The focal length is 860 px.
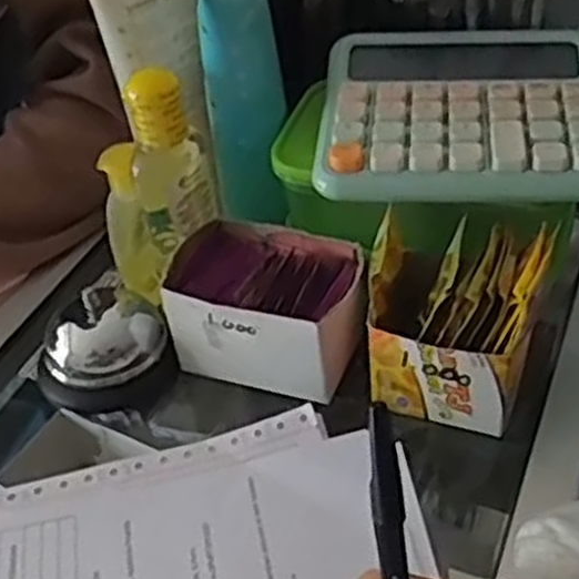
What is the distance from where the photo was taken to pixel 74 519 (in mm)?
421

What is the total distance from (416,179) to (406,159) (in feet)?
0.038

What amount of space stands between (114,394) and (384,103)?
0.216m

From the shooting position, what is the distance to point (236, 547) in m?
0.402

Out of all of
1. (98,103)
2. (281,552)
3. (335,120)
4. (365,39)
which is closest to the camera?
(281,552)

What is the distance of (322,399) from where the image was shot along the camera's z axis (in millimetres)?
463

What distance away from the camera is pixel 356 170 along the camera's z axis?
0.417 m

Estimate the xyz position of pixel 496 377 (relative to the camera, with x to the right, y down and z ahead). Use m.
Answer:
(0.101, 0.043, 0.412)

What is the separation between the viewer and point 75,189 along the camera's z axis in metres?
0.570

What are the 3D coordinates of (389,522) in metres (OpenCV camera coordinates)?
(0.034, 0.078, 0.284)

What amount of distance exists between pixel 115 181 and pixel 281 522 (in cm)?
21.3

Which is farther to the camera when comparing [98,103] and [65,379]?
[98,103]

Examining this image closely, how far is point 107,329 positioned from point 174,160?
0.336 feet

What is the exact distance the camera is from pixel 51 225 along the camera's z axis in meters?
0.576

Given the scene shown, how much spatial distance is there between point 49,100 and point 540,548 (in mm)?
427

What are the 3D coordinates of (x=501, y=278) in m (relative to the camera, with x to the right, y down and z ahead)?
(0.099, -0.005, 0.394)

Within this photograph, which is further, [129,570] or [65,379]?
[65,379]

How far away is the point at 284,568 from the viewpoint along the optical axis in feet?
1.279

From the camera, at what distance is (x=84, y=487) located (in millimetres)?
435

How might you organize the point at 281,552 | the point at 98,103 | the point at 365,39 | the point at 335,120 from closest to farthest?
the point at 281,552
the point at 335,120
the point at 365,39
the point at 98,103

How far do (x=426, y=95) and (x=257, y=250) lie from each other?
0.415 feet

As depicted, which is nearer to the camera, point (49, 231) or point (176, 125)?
point (176, 125)

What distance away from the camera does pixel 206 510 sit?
0.419 meters
